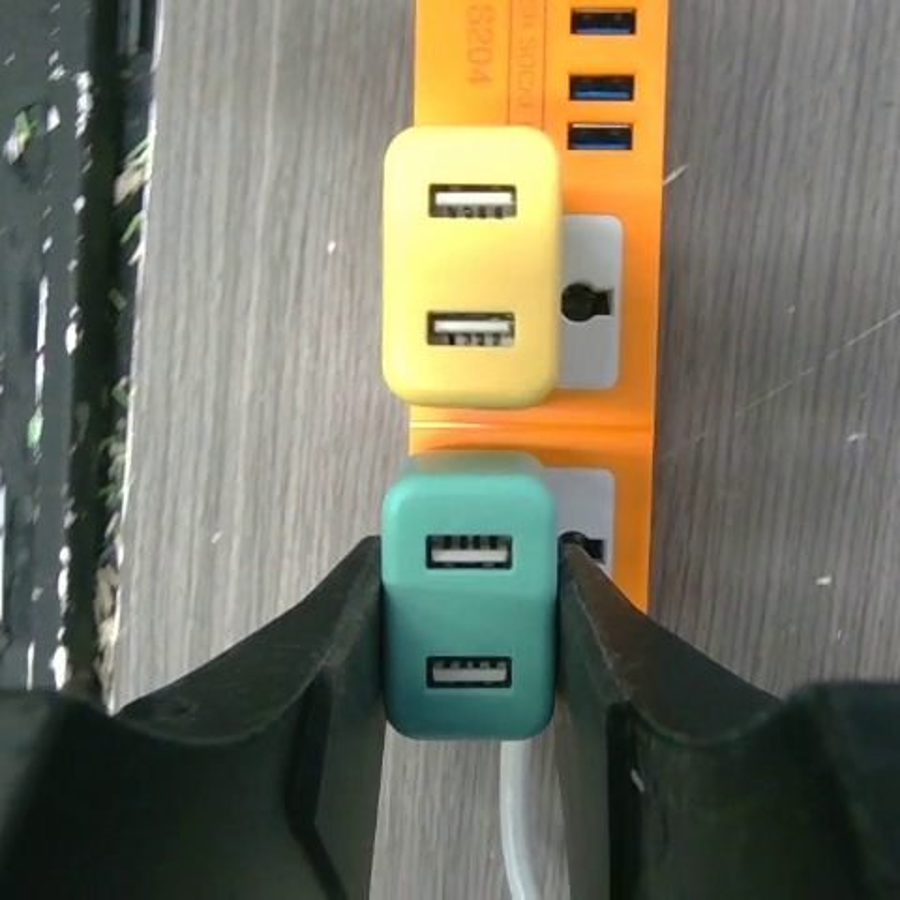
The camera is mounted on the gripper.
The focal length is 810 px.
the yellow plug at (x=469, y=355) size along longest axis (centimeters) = 4
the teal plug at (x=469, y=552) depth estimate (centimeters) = 12
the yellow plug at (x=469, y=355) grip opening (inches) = 1
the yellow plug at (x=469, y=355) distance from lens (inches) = 5
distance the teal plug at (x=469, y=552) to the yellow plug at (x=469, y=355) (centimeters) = 3
